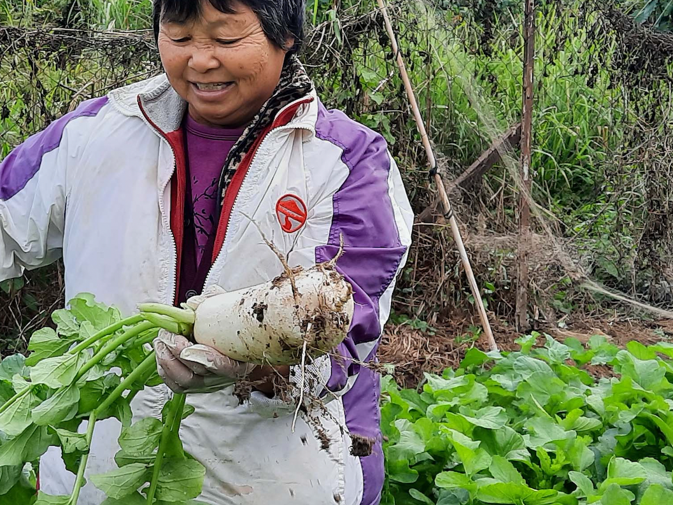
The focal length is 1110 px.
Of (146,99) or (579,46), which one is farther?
(579,46)

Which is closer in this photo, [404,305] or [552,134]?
[404,305]

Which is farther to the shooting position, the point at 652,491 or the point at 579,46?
the point at 579,46

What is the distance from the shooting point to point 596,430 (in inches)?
124

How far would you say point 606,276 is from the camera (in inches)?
273

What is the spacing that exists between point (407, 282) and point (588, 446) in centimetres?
283

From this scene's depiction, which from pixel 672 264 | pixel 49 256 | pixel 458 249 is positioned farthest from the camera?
pixel 672 264

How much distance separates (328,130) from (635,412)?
160 cm

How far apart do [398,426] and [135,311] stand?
51.6 inches

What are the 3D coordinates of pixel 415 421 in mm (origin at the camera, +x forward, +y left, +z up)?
(2997, -207, -451)

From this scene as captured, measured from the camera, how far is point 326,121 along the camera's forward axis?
1892 mm

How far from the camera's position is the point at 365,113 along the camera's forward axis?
563 centimetres

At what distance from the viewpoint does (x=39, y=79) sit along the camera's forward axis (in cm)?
525

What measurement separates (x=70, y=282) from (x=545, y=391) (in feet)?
5.64

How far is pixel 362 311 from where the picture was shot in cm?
175

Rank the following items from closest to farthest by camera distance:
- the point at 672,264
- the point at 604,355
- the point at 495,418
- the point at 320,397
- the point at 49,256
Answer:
the point at 320,397
the point at 49,256
the point at 495,418
the point at 604,355
the point at 672,264

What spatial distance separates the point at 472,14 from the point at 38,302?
12.1 feet

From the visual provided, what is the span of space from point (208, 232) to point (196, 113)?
0.20m

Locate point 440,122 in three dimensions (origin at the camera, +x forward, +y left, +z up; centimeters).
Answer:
(620, -57, 72)

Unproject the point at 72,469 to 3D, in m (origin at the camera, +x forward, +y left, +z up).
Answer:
(1.62, 0.39, -0.32)

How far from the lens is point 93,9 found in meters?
6.70

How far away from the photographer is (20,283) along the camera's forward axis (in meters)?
4.82

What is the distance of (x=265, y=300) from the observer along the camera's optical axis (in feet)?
5.06
